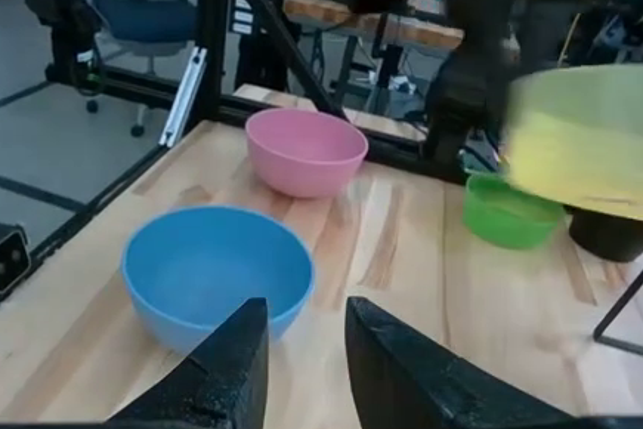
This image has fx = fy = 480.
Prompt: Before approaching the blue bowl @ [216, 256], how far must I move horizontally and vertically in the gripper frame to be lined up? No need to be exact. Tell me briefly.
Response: It's 6 cm left and 11 cm down.

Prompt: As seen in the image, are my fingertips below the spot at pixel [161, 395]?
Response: No.

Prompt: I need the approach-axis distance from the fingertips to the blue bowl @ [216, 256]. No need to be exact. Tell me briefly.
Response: 32 cm forward.

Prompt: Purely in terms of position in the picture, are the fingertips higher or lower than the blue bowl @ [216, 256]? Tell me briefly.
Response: The fingertips are lower in the picture.

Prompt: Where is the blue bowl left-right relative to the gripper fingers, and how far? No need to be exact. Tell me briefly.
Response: It comes to 6 cm left.

